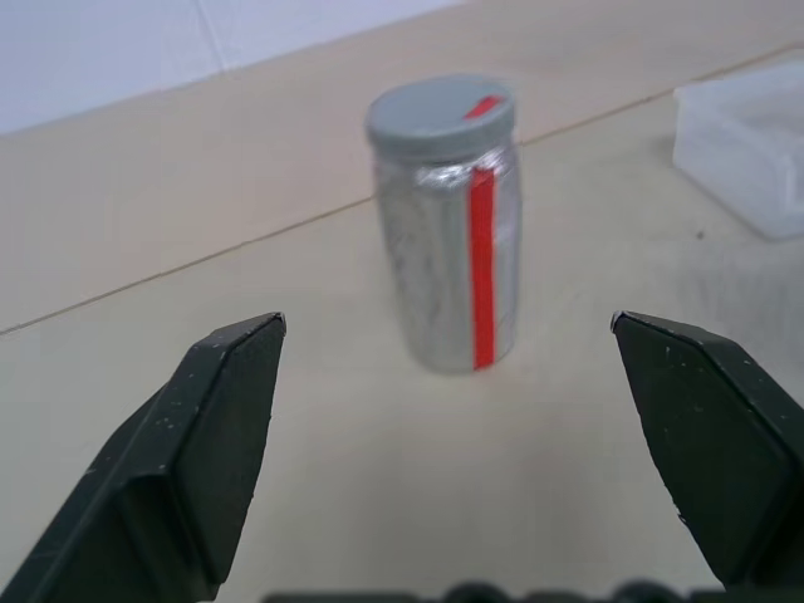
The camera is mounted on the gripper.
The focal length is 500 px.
Operator: gripper aperture needed for the jar (inches)?
Robot: 2.2 inches
Operator: length the jar please
Report lengths in inches.
Robot: 4.7 inches
Operator: What's the z-distance of the jar from the camera (inches)?
Robot: 7.3 inches
